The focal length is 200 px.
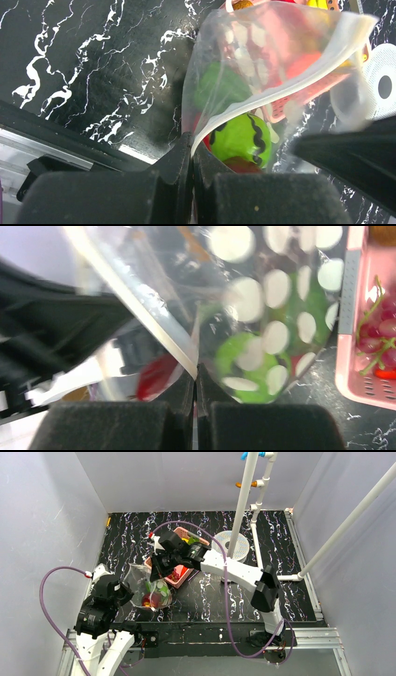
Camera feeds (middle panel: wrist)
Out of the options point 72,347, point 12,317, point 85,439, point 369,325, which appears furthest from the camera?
point 369,325

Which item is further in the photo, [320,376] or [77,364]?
[320,376]

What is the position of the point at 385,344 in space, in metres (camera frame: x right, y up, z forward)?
(0.199, -0.005, 0.214)

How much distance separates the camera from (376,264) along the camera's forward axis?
233mm

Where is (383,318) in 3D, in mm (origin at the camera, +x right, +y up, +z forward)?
(195, 23, 211)

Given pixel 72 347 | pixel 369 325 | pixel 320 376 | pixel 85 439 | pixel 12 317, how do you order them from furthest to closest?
pixel 320 376
pixel 369 325
pixel 72 347
pixel 12 317
pixel 85 439

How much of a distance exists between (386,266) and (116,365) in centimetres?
38.6

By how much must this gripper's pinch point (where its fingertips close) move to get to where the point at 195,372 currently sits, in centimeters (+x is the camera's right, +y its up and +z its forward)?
(0.0, -0.1, -2.6)

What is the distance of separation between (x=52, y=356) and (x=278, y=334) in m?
0.193

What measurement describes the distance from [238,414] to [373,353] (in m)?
0.265

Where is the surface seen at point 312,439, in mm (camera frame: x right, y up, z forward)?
(17, -15, 30)

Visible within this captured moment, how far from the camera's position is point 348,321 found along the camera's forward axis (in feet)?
0.631

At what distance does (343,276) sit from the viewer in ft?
0.628

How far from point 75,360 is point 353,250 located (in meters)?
0.268

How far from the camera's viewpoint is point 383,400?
184 millimetres

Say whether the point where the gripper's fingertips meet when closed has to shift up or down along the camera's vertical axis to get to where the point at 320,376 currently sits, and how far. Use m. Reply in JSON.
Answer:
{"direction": "down", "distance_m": 0.033}

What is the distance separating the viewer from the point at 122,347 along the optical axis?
1.088 ft

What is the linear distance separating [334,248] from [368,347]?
0.114 m

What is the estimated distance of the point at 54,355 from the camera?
15.7cm

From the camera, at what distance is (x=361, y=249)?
182 millimetres

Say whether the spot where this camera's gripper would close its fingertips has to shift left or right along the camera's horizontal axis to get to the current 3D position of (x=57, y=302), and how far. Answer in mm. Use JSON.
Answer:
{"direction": "left", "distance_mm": 103}

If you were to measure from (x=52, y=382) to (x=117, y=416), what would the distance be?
164mm

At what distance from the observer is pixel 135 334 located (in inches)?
12.95

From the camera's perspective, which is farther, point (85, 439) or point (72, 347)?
point (72, 347)

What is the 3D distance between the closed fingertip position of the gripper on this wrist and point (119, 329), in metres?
0.085

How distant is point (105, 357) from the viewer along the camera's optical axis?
13.24 inches

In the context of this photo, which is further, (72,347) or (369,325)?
(369,325)
